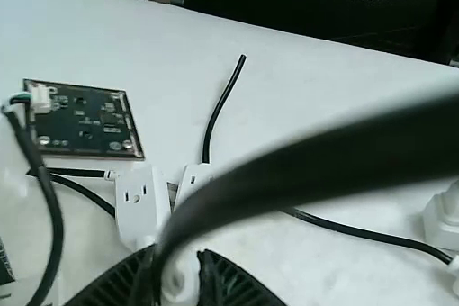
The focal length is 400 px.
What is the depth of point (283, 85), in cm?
35.6
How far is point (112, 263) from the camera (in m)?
0.245
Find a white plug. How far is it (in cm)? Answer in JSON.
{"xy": [141, 192], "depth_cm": 24.8}
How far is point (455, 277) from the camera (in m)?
0.239
